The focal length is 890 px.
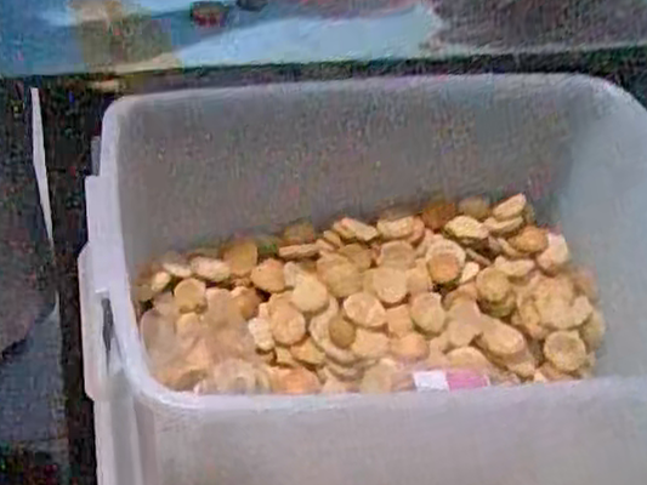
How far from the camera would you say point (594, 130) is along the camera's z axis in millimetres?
846

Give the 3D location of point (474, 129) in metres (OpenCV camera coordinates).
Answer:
(0.134, -0.103, 0.842)

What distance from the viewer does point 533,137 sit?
85.2cm

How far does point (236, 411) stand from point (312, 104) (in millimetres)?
345

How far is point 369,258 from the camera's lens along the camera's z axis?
2.729 ft

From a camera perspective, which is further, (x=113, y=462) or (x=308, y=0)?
(x=308, y=0)

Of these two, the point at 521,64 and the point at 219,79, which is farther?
the point at 521,64

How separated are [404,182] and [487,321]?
14.8cm

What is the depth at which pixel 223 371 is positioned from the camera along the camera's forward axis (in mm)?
584

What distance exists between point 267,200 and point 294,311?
11.5 cm

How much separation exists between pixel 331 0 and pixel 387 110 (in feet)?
0.500

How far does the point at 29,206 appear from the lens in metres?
0.874

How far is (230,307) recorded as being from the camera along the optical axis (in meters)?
0.801

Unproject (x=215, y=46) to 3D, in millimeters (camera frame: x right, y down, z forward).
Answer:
(-95, -173, 784)

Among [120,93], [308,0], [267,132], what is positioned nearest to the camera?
[120,93]

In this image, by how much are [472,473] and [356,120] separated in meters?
0.327

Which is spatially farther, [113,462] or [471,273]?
[471,273]

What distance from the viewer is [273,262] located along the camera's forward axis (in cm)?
82.0

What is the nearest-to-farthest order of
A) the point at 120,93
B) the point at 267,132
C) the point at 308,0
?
1. the point at 120,93
2. the point at 267,132
3. the point at 308,0

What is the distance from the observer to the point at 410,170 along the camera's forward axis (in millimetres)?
853

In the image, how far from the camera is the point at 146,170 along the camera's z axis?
2.597 feet

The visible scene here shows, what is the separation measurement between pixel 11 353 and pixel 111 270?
1.301 feet

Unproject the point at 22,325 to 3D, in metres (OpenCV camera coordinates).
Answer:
(-0.350, 0.097, 1.006)
